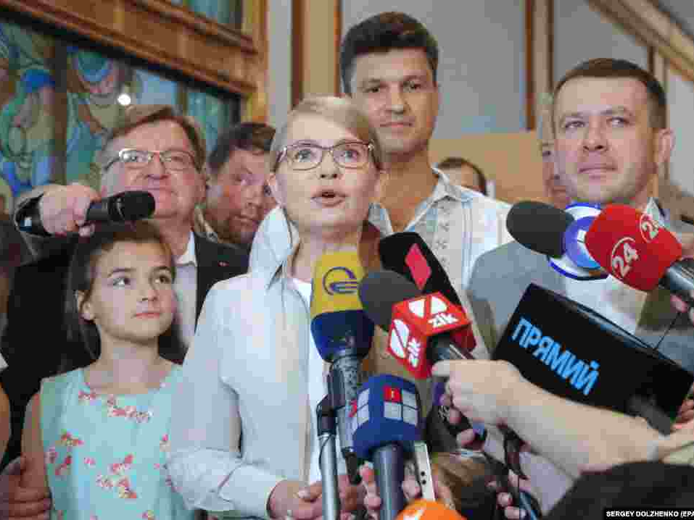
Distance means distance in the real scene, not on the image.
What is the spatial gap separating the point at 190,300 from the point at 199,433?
1.81ft

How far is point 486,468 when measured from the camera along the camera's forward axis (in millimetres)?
1581

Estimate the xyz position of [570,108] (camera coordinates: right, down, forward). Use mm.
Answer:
(434, -295, 2003)

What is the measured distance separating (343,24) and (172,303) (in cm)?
284

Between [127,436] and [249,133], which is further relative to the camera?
[249,133]

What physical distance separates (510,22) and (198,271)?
4.63m

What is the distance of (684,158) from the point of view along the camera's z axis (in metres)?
8.68

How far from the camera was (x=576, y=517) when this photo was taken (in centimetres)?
73

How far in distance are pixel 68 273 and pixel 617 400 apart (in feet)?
4.77

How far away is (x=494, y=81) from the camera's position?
6.27 metres

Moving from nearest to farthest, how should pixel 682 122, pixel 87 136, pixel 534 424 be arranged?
pixel 534 424 < pixel 87 136 < pixel 682 122

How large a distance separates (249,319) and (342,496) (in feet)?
1.38

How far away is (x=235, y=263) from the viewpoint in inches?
94.6

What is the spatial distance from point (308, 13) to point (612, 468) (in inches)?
156

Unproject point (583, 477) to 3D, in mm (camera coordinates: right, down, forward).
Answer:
(179, 165, 782)

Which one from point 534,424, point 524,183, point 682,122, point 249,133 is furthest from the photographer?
point 682,122

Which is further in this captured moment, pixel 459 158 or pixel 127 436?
pixel 459 158

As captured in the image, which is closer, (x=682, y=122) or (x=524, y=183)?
(x=524, y=183)

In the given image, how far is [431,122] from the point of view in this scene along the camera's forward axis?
2.41m

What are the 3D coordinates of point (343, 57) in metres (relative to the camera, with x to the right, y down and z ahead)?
(-0.01, -0.50, 2.54)

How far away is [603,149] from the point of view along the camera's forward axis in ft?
6.37

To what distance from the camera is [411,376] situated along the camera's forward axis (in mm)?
1798

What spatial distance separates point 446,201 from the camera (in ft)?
7.61
